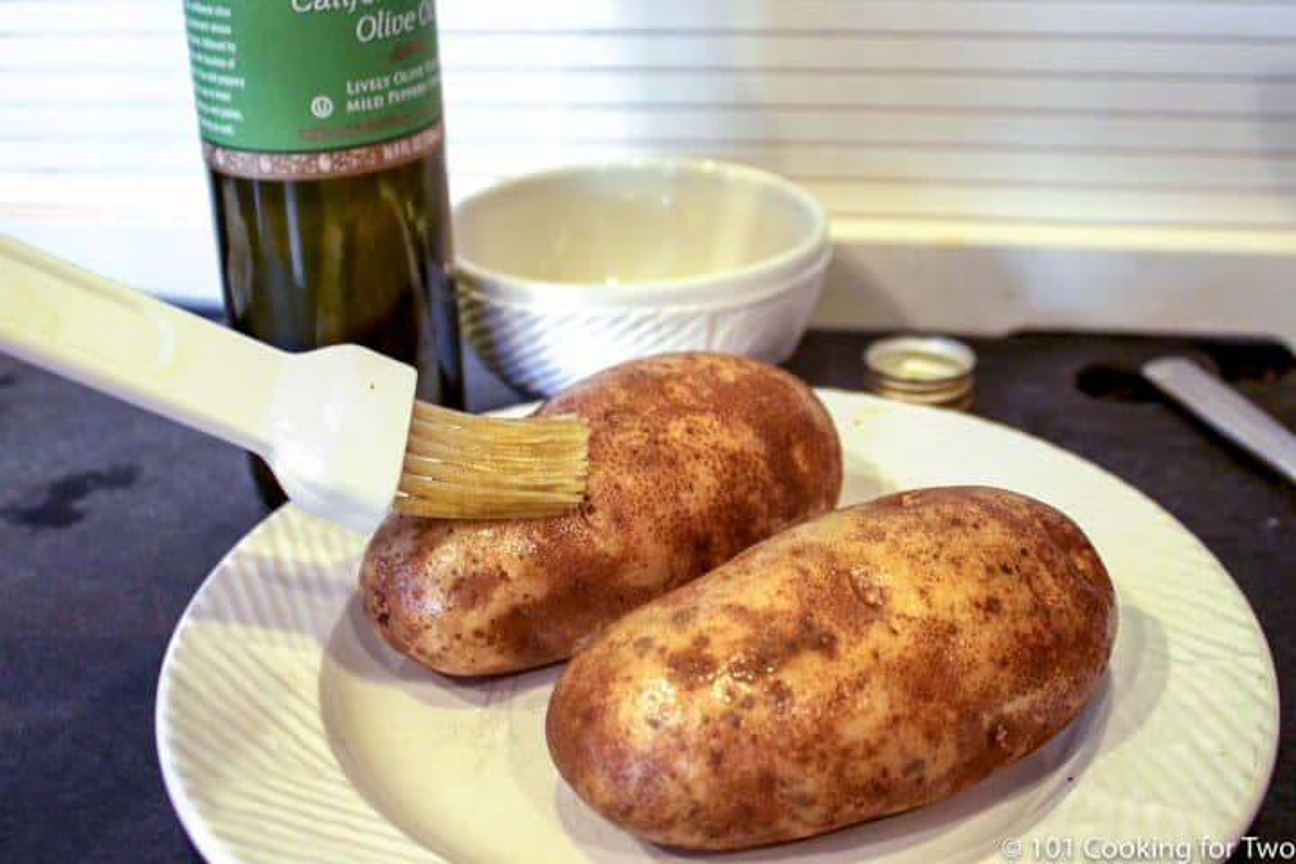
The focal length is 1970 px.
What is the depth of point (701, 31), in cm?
63.8
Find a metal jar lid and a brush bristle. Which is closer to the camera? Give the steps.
Metal jar lid: at (922, 371), depth ≈ 61.9 cm
Brush bristle: at (492, 465), depth ≈ 47.2 cm
Comparison: 47.2 < 61.9
Closer: brush bristle
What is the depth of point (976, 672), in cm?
43.3
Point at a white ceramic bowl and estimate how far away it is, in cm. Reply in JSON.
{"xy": [636, 267], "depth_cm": 65.5}
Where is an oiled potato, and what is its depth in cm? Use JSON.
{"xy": [837, 672], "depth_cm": 42.7}
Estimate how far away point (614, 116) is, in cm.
65.9
